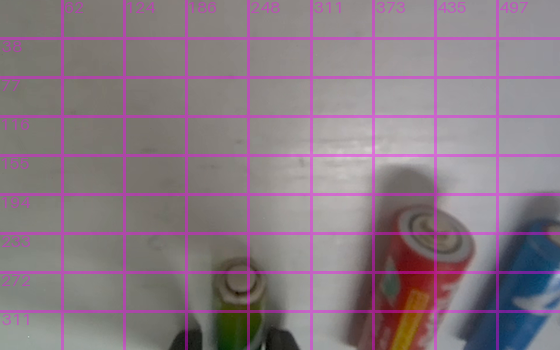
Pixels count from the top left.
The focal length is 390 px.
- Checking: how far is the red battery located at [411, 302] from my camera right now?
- about 0.080 m
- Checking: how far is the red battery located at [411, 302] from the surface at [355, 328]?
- about 0.029 m
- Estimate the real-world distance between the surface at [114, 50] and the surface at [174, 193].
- about 0.027 m
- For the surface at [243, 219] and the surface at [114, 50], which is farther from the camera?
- the surface at [243, 219]
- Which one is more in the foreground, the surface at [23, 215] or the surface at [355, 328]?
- the surface at [23, 215]
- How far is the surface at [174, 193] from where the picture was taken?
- about 0.071 m
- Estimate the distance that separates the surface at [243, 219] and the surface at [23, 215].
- about 0.040 m
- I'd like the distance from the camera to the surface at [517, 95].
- about 0.069 m
